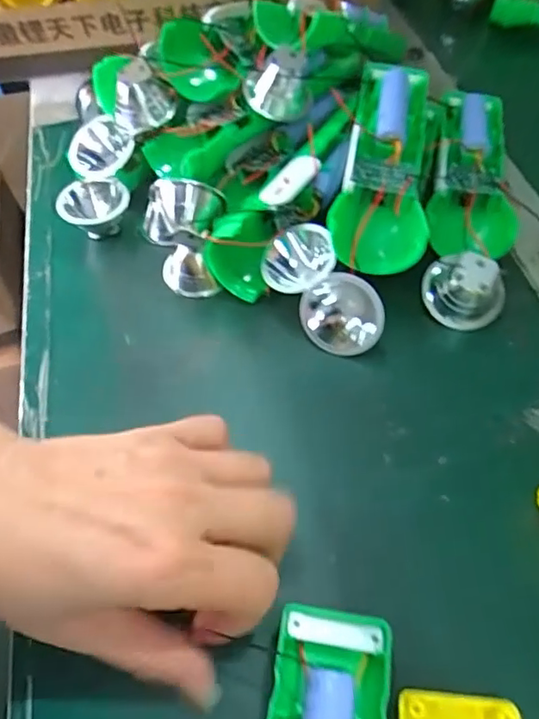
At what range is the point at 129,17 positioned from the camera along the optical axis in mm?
449

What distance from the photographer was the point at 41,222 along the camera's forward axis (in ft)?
1.238

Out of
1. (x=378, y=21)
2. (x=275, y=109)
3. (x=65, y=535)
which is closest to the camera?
(x=65, y=535)

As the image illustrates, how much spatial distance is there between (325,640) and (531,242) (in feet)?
0.856

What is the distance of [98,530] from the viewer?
191 millimetres

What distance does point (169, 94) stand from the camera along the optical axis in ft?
1.174

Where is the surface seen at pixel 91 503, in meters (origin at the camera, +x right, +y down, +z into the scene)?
(-0.062, 0.050, 0.198)

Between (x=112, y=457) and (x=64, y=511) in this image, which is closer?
(x=64, y=511)

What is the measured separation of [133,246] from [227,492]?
207mm

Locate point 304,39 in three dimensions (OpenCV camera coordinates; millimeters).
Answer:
(21, -197, 348)

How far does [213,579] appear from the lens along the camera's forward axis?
19.5cm

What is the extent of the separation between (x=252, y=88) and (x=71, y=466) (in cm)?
26.3

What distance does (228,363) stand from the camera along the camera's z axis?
0.321 metres

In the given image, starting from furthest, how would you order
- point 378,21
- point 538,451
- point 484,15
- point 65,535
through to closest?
point 484,15 > point 378,21 > point 538,451 > point 65,535

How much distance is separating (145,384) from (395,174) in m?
0.181

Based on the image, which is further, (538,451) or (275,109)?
(275,109)

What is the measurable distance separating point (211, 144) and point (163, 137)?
3.8 cm

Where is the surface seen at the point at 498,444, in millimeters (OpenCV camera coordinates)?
(112, 42, 279)

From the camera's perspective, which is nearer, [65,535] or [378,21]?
[65,535]

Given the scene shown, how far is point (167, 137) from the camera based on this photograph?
353 mm

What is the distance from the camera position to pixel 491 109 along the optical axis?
1.307ft

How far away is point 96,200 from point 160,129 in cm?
6.0

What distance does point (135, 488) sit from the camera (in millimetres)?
204
